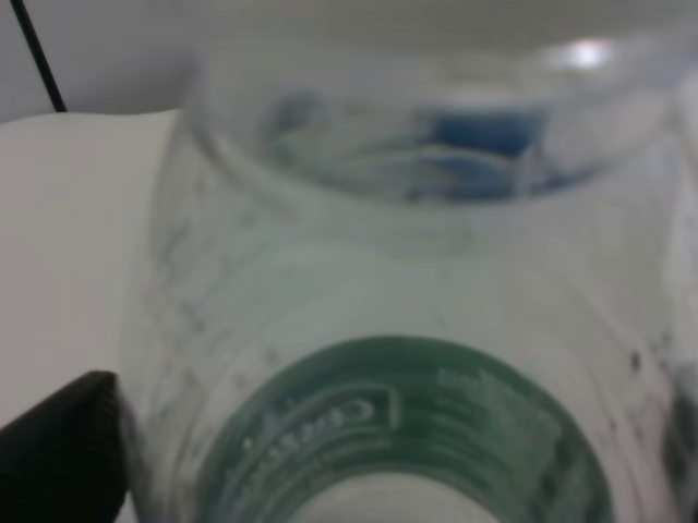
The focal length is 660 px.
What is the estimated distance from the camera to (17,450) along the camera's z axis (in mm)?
86

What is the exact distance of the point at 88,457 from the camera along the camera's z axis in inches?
3.71

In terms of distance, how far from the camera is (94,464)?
0.094 meters
